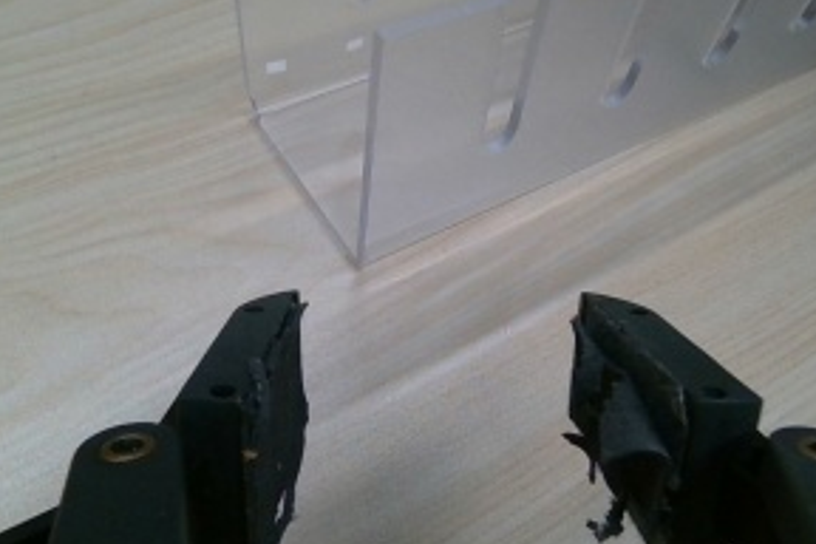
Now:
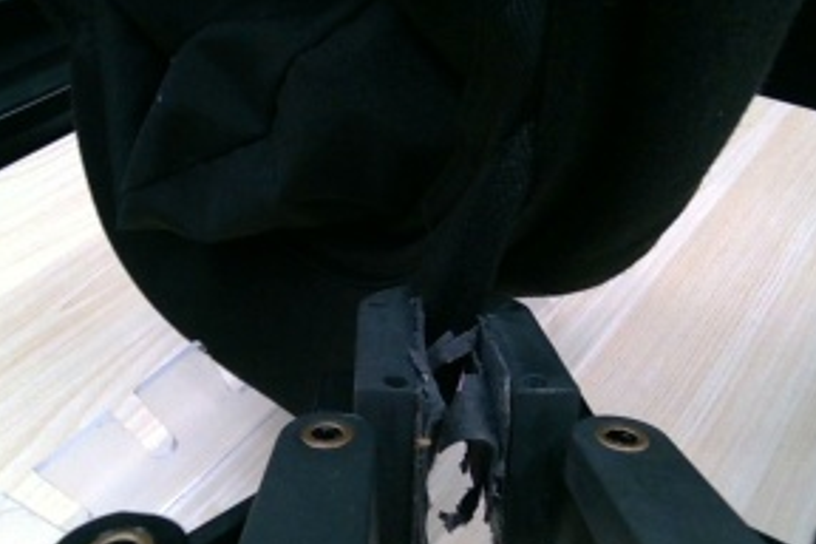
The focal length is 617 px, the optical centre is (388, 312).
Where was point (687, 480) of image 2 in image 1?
on the gripper
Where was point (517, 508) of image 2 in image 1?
on the gripper
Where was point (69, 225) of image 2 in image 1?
out of view
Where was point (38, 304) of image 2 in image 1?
out of view
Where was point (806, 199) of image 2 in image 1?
out of view
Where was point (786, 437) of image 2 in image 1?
out of view
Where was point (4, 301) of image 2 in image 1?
out of view
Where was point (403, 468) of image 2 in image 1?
on the gripper
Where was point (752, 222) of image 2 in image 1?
out of view
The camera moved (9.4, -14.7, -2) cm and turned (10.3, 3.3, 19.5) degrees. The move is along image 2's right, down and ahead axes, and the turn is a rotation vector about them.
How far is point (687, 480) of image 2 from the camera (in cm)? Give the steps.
Same point in image 1: it moves with the camera, so can't triangulate
Depth by eye ≈ 6.6 cm
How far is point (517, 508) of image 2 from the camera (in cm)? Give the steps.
Same point in image 1: it moves with the camera, so can't triangulate
Depth by eye ≈ 8.2 cm
